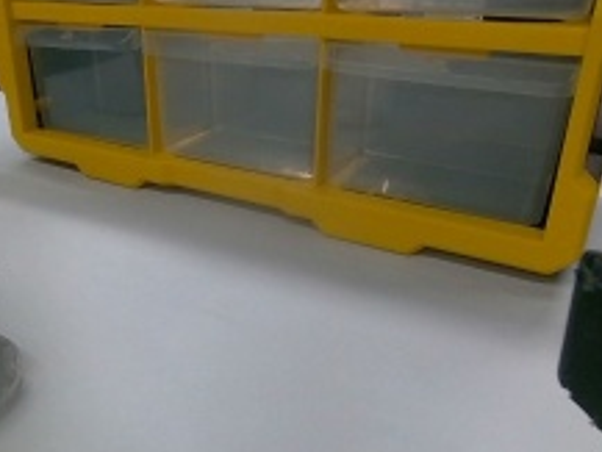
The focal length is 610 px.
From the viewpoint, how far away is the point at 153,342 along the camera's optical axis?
252 millimetres

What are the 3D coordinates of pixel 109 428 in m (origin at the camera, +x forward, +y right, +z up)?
(0.206, -0.068, -0.072)

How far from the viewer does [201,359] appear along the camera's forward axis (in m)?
0.243

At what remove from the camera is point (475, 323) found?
276 mm

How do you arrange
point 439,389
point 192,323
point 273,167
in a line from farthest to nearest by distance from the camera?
point 273,167
point 192,323
point 439,389

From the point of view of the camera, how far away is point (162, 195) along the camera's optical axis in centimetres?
39.6

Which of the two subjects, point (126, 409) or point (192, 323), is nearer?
point (126, 409)

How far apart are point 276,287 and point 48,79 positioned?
0.844ft

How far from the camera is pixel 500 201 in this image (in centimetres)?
31.6

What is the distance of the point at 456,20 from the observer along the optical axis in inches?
11.05

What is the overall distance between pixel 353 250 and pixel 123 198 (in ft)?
0.525

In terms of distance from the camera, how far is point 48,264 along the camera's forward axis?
0.308 m

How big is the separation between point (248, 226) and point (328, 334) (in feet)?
0.369

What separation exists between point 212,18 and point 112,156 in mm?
124

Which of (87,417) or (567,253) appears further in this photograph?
(567,253)

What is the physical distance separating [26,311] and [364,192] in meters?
0.188

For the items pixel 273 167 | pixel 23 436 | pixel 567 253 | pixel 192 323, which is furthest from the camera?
pixel 273 167

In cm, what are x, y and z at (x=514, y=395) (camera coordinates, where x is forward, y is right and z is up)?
(23.4, 7.8, -6.3)

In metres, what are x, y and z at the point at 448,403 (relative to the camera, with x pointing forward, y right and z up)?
(0.228, 0.053, -0.065)

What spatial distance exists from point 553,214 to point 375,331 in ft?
0.327

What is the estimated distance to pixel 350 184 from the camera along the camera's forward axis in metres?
0.346

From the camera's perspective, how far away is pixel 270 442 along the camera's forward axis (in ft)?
0.675

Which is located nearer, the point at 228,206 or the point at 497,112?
the point at 497,112
